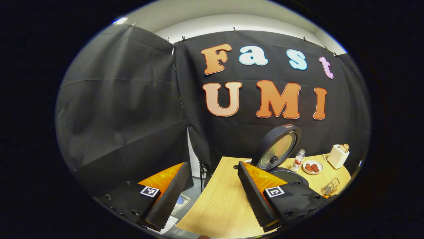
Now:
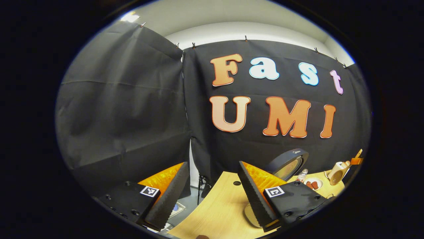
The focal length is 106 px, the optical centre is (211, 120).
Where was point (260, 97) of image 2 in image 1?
[251, 81]
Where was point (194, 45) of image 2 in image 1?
[184, 38]
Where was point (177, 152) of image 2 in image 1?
[175, 142]
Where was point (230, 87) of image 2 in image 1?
[221, 74]
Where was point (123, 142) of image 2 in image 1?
[124, 134]
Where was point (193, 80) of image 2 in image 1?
[185, 70]
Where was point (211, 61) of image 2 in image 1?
[201, 51]
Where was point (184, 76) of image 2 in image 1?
[176, 67]
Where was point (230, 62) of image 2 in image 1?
[219, 52]
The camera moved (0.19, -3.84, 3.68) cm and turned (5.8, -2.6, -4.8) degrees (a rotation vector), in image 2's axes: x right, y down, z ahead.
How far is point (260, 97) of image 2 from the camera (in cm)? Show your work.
Match in image 1: (251, 81)
Lens distortion: too large to triangulate
Depth ≈ 68.6 cm
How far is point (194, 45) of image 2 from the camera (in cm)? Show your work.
Match in image 1: (184, 38)
Lens distortion: too large to triangulate
Depth ≈ 83.1 cm
